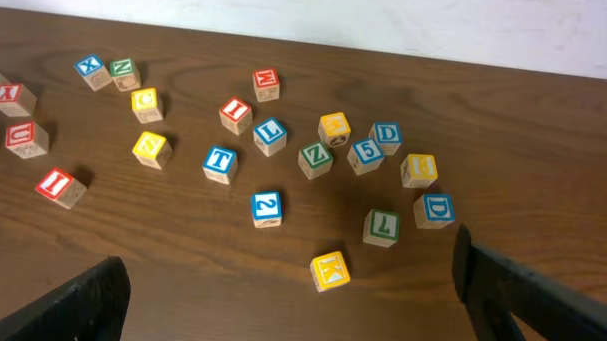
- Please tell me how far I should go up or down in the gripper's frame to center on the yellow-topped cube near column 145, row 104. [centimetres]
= down 3.4
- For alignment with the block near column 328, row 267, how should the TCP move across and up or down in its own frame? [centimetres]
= right 4.3 / down 15.8
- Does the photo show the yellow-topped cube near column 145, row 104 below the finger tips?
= no
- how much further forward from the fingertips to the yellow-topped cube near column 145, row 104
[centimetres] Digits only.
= 32.1
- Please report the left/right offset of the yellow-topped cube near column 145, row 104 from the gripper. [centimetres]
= left 17.4
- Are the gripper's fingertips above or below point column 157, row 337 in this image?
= above
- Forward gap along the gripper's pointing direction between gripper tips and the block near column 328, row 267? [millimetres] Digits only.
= 175
